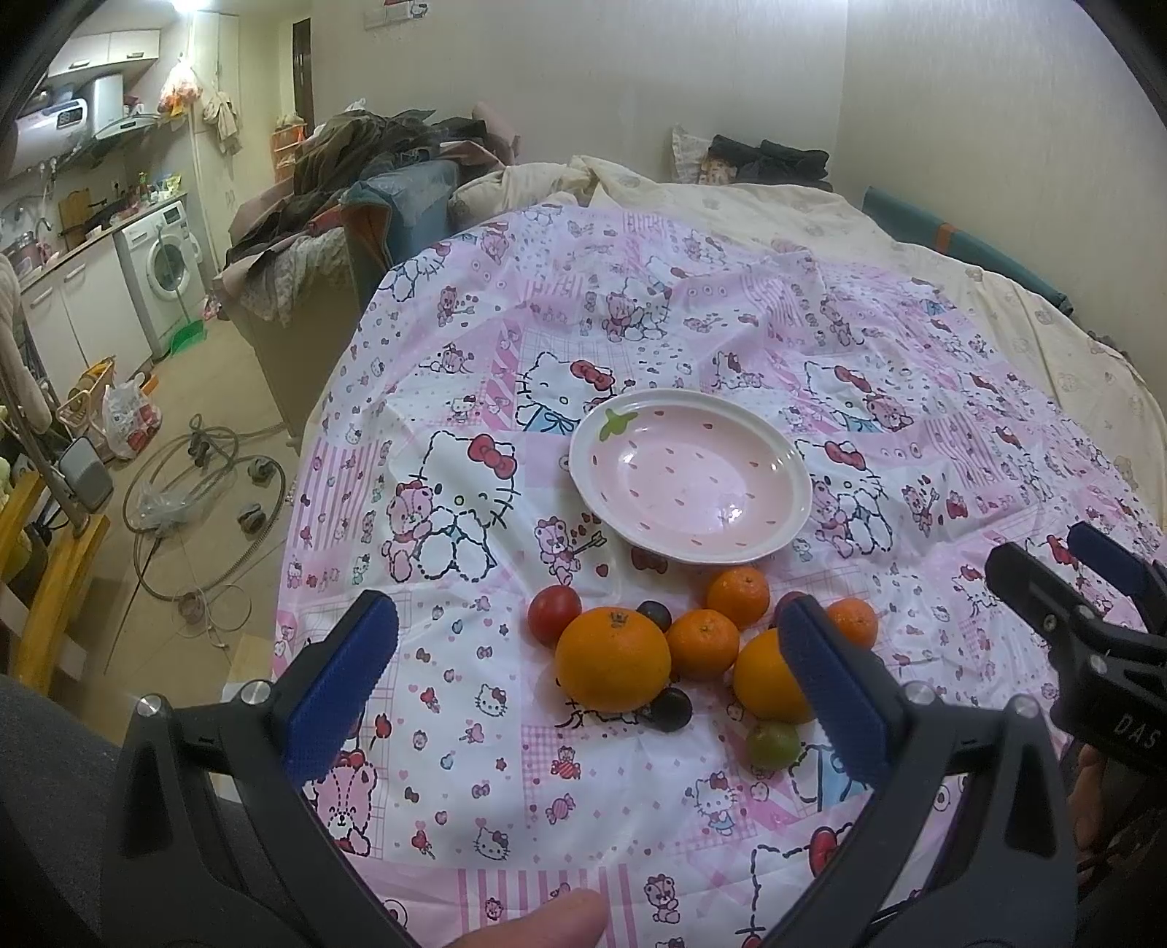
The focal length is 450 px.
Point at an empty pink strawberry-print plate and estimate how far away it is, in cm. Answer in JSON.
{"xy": [690, 478], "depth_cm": 37.1}
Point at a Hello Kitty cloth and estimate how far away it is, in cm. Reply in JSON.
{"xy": [453, 730], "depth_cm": 19.8}
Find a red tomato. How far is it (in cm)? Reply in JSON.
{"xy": [555, 615], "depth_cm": 24.9}
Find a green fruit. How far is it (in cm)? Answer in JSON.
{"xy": [774, 744], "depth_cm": 19.1}
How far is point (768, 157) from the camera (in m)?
1.263
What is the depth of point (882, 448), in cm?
39.7
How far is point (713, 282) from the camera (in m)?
0.585
